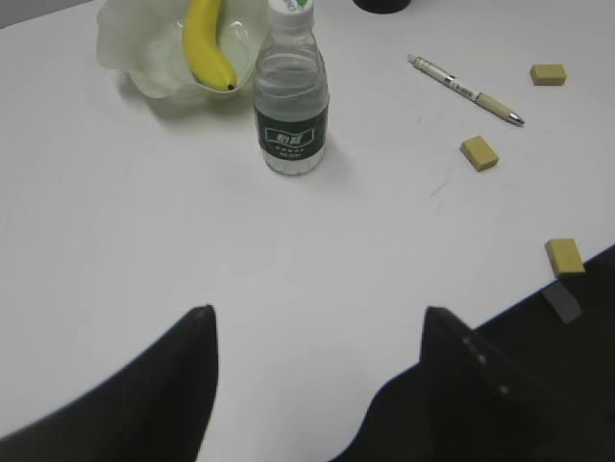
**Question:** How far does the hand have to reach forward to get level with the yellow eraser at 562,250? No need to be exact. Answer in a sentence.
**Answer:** The axial distance from the jaws to the yellow eraser at 562,250 is 26 cm.

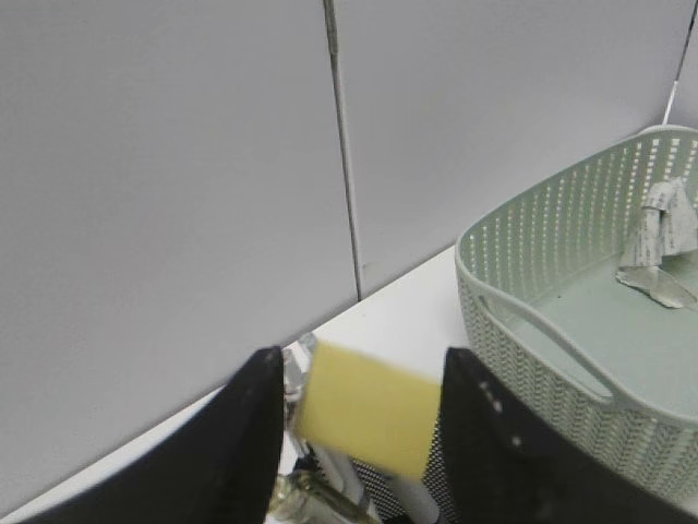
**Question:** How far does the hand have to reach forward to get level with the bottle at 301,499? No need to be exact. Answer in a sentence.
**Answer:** The axial distance from the jaws to the bottle at 301,499 is 3 cm.

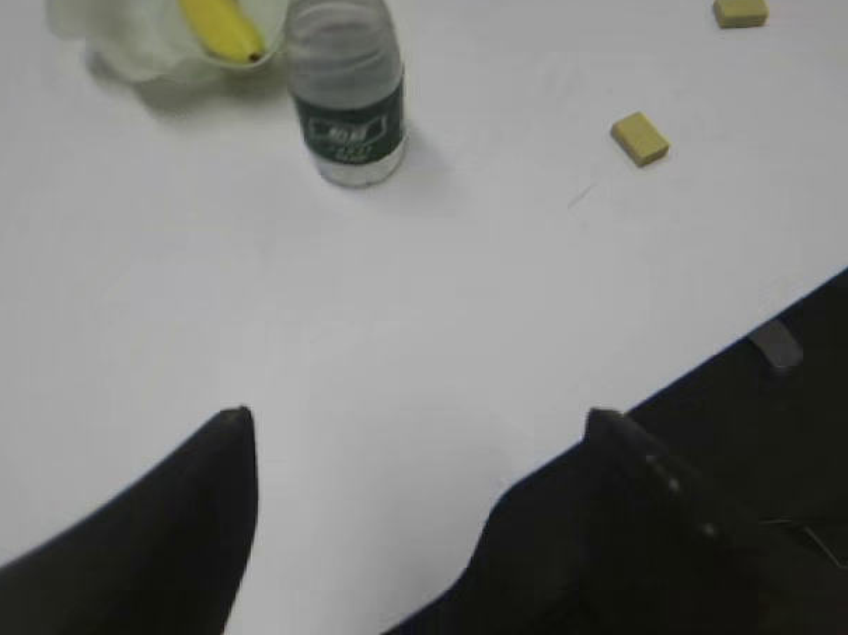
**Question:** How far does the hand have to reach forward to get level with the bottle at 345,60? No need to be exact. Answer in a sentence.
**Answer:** The axial distance from the jaws to the bottle at 345,60 is 26 cm.

